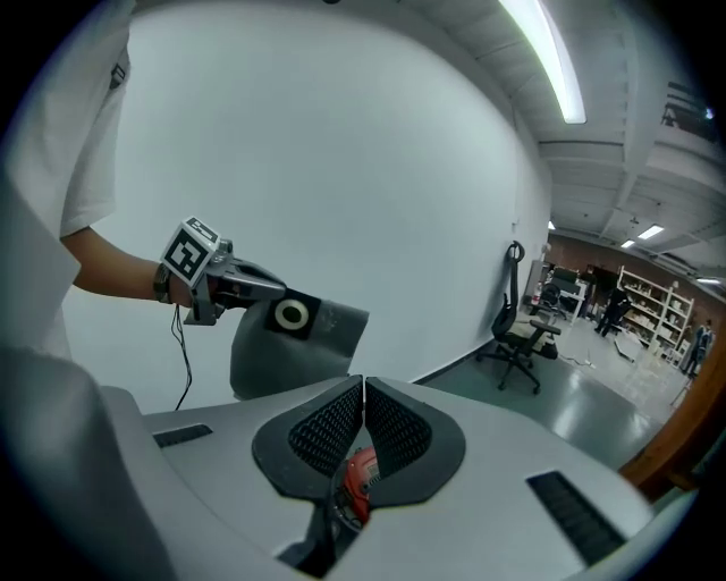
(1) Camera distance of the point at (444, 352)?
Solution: Maybe 117cm.
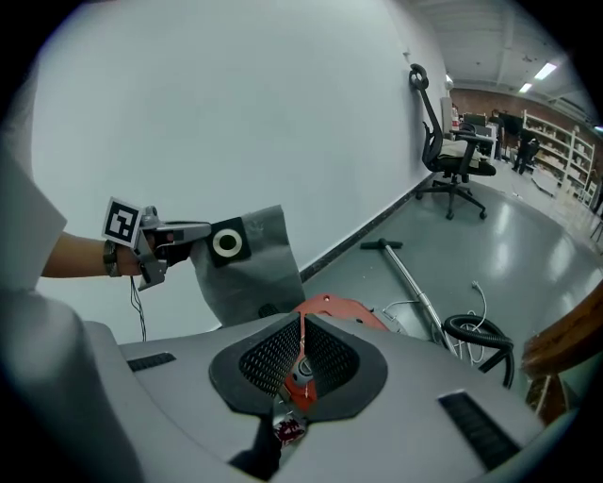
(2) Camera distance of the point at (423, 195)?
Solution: Maybe 113cm.
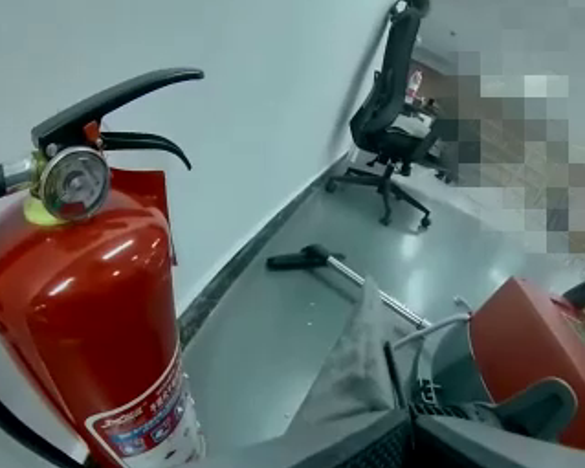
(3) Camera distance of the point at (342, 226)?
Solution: Maybe 124cm.
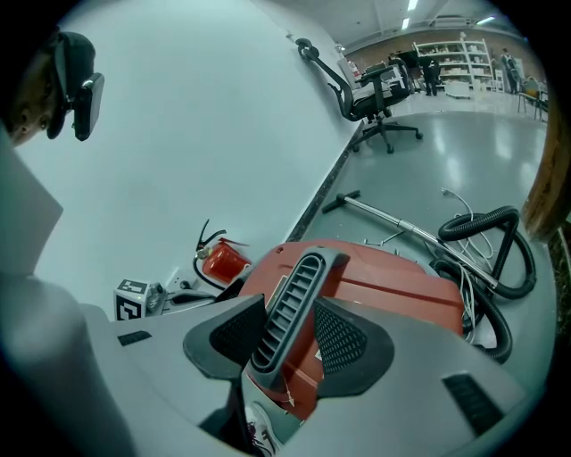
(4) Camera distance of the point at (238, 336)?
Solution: Maybe 7cm.
